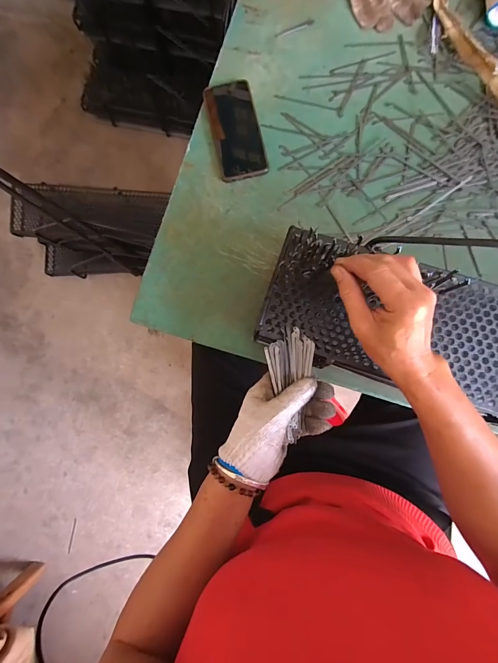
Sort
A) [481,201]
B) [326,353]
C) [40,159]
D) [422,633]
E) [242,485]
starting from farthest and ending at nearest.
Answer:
[40,159]
[481,201]
[326,353]
[242,485]
[422,633]

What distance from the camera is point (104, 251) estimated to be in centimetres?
85.0

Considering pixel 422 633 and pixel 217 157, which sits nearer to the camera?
pixel 422 633

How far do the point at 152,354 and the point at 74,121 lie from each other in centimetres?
99.5

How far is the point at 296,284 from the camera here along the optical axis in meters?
0.36

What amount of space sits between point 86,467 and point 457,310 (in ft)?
3.83

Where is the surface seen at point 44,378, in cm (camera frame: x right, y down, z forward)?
(-75.2, 17.2, 111.6)

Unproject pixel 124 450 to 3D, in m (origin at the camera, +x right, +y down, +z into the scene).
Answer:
(-0.438, 0.421, 1.070)

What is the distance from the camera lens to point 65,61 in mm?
1258

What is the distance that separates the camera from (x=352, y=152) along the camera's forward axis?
476mm

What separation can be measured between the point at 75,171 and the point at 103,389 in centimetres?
90.4

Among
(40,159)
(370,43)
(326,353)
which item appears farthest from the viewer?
(40,159)

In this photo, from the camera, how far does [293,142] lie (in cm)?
48.8

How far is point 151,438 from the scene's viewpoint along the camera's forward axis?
3.417ft

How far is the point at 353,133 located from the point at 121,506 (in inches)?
48.35

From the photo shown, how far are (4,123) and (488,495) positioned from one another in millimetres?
1925

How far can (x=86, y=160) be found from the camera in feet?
4.04

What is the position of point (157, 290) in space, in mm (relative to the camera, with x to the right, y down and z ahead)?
(-139, -62, 463)

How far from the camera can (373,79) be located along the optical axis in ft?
1.63

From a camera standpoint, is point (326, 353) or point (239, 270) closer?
point (326, 353)

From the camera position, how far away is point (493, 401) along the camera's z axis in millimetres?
341

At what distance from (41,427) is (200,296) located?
1.00 meters

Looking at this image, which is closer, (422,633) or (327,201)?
(422,633)
